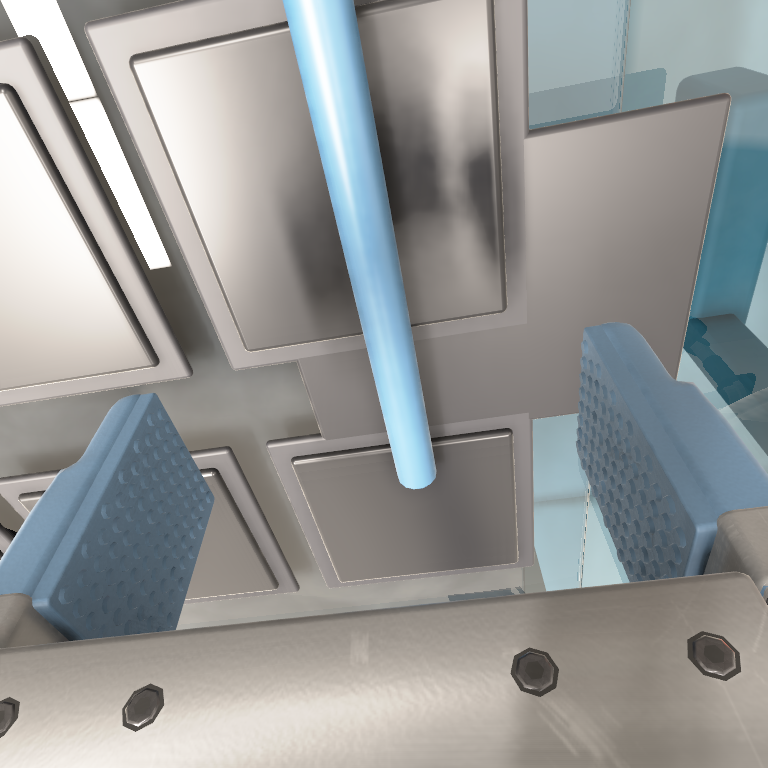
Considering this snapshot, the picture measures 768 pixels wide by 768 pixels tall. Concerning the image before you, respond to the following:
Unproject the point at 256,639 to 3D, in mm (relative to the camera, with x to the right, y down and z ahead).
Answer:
(-15, 30, 65)

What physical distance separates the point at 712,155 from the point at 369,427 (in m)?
0.144

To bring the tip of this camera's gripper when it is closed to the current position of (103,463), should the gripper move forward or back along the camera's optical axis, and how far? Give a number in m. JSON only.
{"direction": "back", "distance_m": 0.024}

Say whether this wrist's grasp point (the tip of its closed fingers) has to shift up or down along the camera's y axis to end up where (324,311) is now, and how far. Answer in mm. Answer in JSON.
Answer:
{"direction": "up", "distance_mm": 34}

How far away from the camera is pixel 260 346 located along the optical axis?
0.627 ft

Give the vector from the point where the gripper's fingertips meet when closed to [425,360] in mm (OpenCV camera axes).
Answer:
(17, -18, 68)

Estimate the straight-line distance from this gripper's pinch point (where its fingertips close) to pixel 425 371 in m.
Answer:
0.075

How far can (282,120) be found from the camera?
0.479 ft

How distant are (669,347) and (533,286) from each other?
0.059 metres

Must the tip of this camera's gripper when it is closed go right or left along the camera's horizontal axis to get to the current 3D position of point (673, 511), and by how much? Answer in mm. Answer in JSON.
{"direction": "right", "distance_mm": 44}

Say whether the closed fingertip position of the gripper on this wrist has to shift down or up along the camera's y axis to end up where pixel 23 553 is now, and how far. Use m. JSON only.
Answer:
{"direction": "down", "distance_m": 0.019}

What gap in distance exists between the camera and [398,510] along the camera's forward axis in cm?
24.7

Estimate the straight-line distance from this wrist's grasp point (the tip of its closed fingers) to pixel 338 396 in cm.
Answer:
8.0

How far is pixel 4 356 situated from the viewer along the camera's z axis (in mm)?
192

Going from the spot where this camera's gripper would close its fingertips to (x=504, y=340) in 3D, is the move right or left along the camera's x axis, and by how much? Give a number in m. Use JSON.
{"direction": "right", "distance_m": 0.045}

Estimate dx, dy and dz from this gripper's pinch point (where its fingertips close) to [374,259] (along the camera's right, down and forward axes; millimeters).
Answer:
(-1, -45, 26)

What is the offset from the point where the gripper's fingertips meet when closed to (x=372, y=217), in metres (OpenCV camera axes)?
(-0.001, -0.055, 0.019)

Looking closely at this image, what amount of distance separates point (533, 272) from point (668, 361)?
6.7 cm

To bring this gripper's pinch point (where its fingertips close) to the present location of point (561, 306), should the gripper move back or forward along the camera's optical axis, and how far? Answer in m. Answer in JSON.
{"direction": "forward", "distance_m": 0.055}

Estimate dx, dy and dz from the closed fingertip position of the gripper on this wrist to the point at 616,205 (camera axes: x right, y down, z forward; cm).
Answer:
(7.2, -6.3, 3.3)
